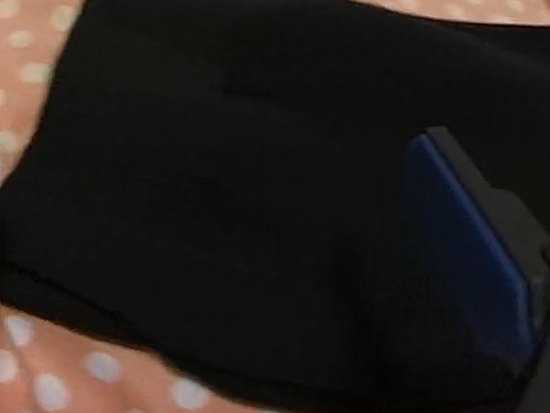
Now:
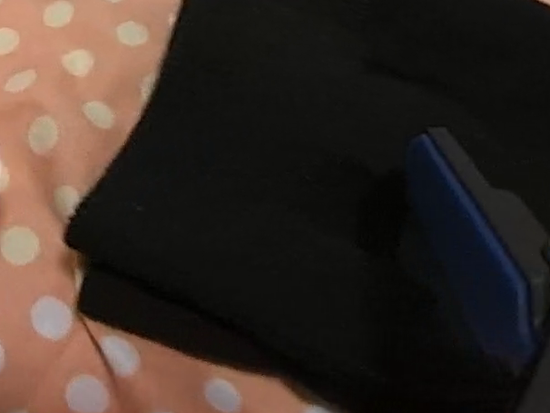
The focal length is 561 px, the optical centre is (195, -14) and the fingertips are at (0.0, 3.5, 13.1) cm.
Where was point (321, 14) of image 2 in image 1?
[179, 51]
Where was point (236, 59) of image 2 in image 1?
[100, 94]
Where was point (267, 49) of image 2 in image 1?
[126, 85]
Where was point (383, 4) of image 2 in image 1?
[233, 35]
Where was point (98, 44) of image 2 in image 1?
[7, 83]
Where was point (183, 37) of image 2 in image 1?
[61, 77]
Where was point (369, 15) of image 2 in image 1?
[220, 46]
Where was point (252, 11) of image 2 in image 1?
[117, 52]
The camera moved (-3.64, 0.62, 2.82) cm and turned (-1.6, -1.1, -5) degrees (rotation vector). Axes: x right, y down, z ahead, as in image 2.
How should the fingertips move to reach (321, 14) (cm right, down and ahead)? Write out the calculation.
In image 1: (179, 51)
Lens distortion: small
Without the rotation = (179, 51) rotated by (1.6, 1.1, 5) degrees = (185, 34)
Parallax in x = 185 − 321 = -136 px
Pixels from centre = 185 − 195 = -10 px
Depth = (focal length × move right − pixels from centre × move ahead) ÷ parallax = (561 × (-3.64) − (-10) × 2.82) ÷ (-136) = (-2042.04 − (-28.2)) ÷ (-136) = -2013.84 ÷ (-136) = 14.8 cm
Right of the camera = (x − centre x) × depth ÷ focal length = (321 − 195) × 14.8 ÷ 561 = 3.3 cm
Down from the camera = (y − centre y) × depth ÷ focal length = (14 − (-14)) × 14.8 ÷ 561 = 0.7 cm
From the fingertips = (right, down, depth) − fingertips = (3.3, 0.7, 14.8) − (0.0, 3.5, 13.1) = (3.3, -2.8, 1.7) cm
Would the fingertips close on that exact spot? no
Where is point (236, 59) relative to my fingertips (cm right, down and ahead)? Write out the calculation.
In image 1: (100, 94)
Lens distortion: small
Without the rotation = (100, 94) rotated by (1.6, 1.1, 5) degrees = (103, 69)
Parallax in x = 103 − 236 = -133 px
Pixels from centre = 103 − 195 = -92 px
Depth = (focal length × move right − pixels from centre × move ahead) ÷ parallax = (561 × (-3.64) − (-92) × 2.82) ÷ (-133) = (-2042.04 − (-259.44)) ÷ (-133) = -1782.6 ÷ (-133) = 13.4 cm
Right of the camera = (x − centre x) × depth ÷ focal length = (236 − 195) × 13.4 ÷ 561 = 1.0 cm
Down from the camera = (y − centre y) × depth ÷ focal length = (59 − (-14)) × 13.4 ÷ 561 = 1.7 cm
From the fingertips = (right, down, depth) − fingertips = (1.0, 1.7, 13.4) − (0.0, 3.5, 13.1) = (1.0, -1.8, 0.3) cm
Would the fingertips close on that exact spot? maybe
